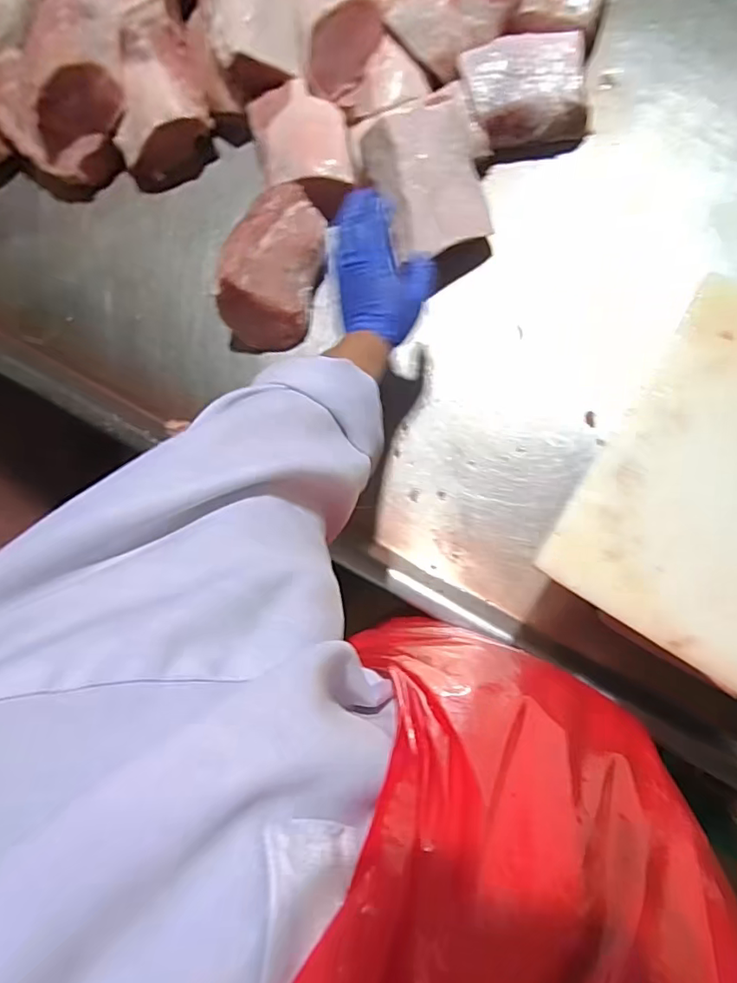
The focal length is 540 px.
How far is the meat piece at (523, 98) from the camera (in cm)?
66.6
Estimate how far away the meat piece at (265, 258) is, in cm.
66.0
